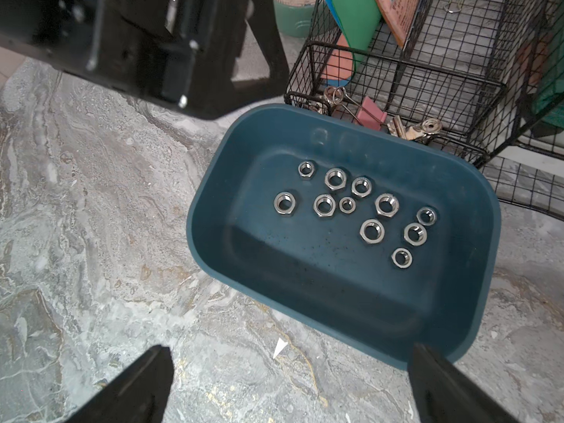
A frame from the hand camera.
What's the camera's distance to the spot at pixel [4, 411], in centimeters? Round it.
29 cm
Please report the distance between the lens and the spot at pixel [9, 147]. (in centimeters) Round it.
39 cm
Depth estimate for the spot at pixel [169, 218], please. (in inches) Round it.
13 in
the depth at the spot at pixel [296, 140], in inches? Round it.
12 in
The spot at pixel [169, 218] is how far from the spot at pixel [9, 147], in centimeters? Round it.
28 cm
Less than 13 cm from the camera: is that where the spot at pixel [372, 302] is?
No
